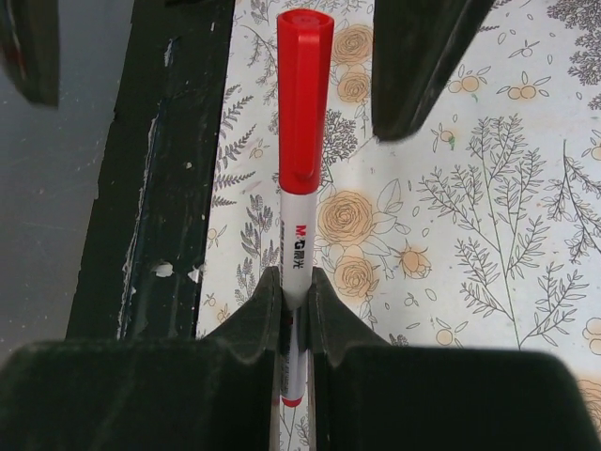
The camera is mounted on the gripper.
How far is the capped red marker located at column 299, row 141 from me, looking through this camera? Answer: That's 0.087 metres.
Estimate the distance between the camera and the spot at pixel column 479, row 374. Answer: I'd say 0.032 metres.
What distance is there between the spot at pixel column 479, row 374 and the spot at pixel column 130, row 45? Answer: Straight line: 0.452 metres.
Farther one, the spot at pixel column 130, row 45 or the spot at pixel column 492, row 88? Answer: Looks like the spot at pixel column 130, row 45.
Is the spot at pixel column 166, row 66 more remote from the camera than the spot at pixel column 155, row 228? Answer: yes
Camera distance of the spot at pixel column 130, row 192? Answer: Depth: 0.324 metres.
